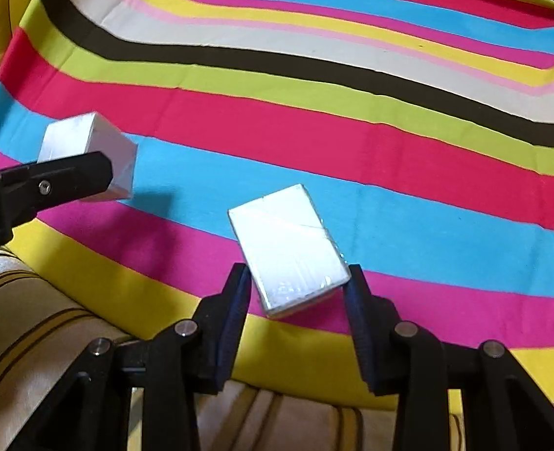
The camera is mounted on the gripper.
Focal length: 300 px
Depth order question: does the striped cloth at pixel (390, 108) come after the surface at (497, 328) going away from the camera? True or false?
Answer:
true
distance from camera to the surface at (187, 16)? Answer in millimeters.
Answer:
347 mm
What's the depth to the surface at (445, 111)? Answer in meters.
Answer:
0.248 m
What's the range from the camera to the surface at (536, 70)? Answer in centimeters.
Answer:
27.0 cm
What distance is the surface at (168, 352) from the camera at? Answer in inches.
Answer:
2.9 in
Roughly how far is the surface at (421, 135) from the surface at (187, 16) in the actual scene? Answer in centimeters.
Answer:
36.3 cm
